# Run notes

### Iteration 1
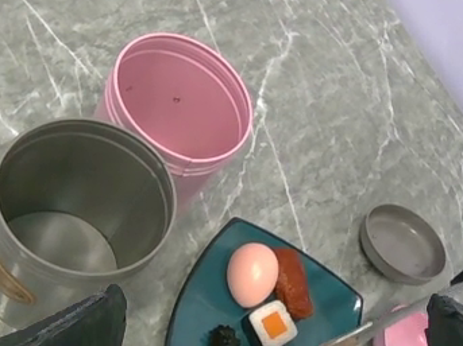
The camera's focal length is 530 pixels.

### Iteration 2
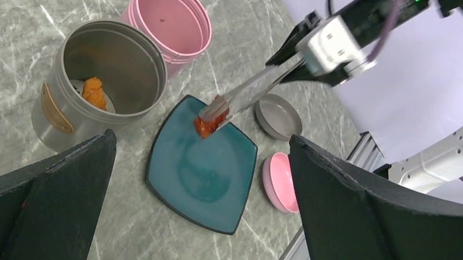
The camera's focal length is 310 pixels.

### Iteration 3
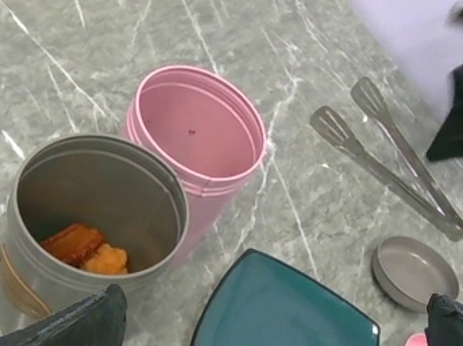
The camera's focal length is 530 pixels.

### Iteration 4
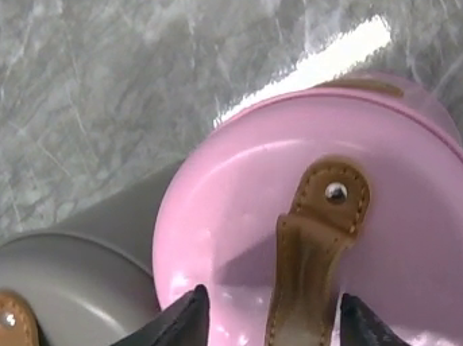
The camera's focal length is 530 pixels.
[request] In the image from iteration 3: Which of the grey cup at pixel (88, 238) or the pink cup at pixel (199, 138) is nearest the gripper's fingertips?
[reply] The grey cup.
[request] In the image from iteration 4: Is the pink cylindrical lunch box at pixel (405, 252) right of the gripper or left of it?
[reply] Right.
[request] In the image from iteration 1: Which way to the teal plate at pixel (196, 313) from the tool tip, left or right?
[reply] Left.
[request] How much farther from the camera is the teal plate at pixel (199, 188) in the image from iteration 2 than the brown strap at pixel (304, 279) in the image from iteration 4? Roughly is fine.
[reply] 324 mm.
